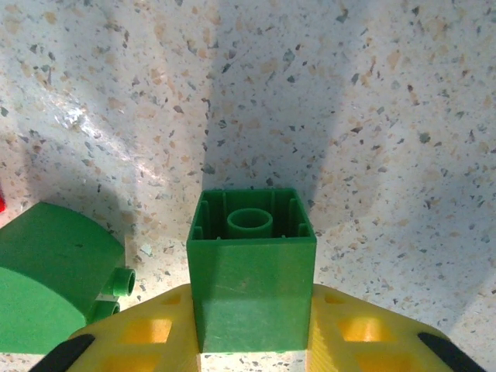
Q1. Find the depth of the green lego at <252, 244>. Roughly is fine.
A1. ~75mm.

Q2. I'm curious how long the green lego at <252, 244> is. Roughly is fine.
A2. ~47mm.

Q3. I need the width of the green lego at <252, 244>. Roughly is fine.
A3. ~31mm.

